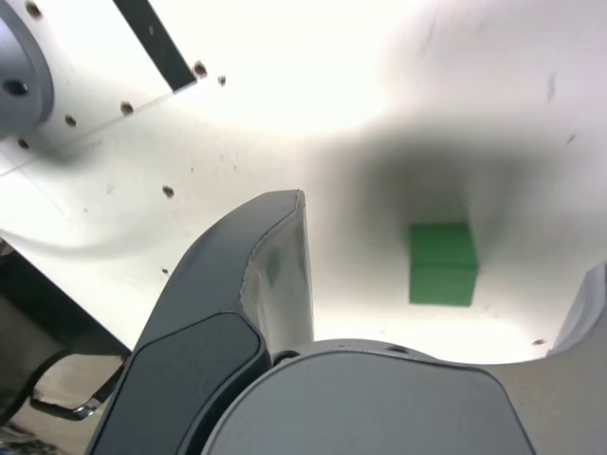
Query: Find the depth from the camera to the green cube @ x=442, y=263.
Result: Roughly 23.6 cm
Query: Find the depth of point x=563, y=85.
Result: Roughly 18.4 cm
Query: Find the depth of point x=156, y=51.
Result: Roughly 21.7 cm
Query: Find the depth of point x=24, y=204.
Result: Roughly 33.5 cm
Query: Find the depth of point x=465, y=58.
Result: Roughly 18.6 cm
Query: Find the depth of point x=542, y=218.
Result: Roughly 23.5 cm
